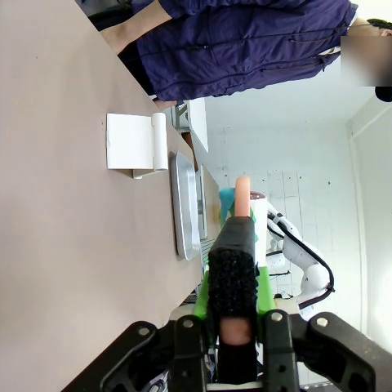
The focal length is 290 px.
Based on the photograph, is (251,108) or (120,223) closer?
(120,223)

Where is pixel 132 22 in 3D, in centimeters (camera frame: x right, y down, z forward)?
(-16.8, -43.1, 63.8)

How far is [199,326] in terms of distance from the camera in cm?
10.1

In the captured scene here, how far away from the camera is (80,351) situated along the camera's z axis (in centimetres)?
34.1

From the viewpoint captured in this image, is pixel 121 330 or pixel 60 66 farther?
pixel 121 330

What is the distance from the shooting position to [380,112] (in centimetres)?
256.5

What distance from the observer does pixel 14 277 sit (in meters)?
0.255

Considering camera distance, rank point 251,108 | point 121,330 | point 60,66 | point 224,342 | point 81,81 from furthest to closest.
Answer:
point 251,108
point 121,330
point 81,81
point 60,66
point 224,342

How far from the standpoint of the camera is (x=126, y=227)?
21.89 inches

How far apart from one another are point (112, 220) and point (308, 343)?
452 mm

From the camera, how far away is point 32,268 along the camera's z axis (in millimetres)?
286

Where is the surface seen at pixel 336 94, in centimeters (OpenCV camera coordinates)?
(158.2, -119.8, 299.5)

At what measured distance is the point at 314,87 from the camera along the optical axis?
2.980 meters

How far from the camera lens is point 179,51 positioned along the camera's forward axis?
72.5cm

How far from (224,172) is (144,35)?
10.844ft

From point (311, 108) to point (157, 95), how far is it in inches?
120.06

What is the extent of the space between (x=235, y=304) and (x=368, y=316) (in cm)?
371.4

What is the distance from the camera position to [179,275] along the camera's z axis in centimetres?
90.4

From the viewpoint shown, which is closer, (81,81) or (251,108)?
(81,81)

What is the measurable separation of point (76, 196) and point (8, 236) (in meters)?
0.145

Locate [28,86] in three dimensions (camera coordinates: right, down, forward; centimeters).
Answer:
(-20.0, -13.1, 29.6)

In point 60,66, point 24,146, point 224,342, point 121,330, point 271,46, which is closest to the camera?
point 224,342

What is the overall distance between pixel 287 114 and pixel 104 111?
11.471 feet
